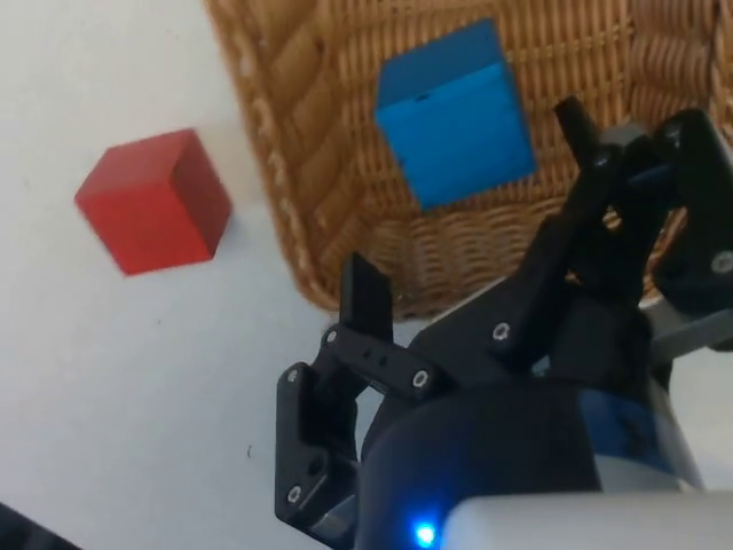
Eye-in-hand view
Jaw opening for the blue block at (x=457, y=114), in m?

About 0.052 meters

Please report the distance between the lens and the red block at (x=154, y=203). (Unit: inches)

About 12.5 inches

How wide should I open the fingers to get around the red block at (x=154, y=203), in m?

About 0.066 meters

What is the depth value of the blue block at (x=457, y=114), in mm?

About 263 millimeters

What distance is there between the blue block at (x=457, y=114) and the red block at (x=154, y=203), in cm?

About 14.5 centimeters

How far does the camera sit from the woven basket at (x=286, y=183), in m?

About 0.296 meters

